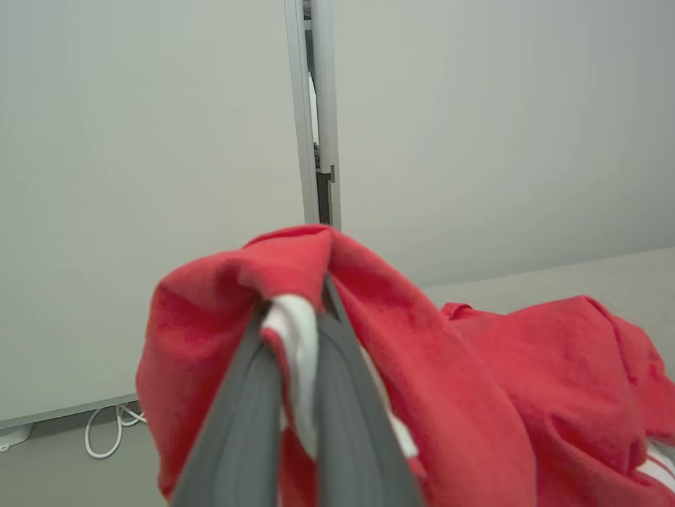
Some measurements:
The point at (605, 133) lies at roughly 31 inches from the camera.
The depth of the point at (668, 74) is 30 inches.
The extra depth of the point at (228, 214) over the point at (530, 320) is 15 inches.
The point at (103, 350) appears at a camera distance of 25 inches.
